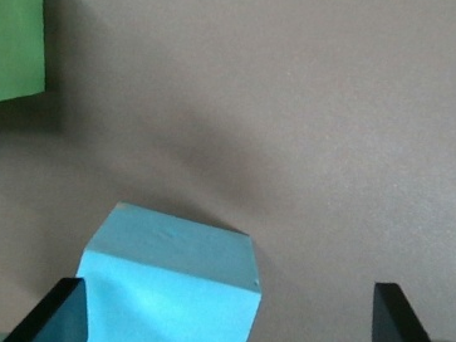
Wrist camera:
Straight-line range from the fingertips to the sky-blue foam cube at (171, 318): 2.0 centimetres.
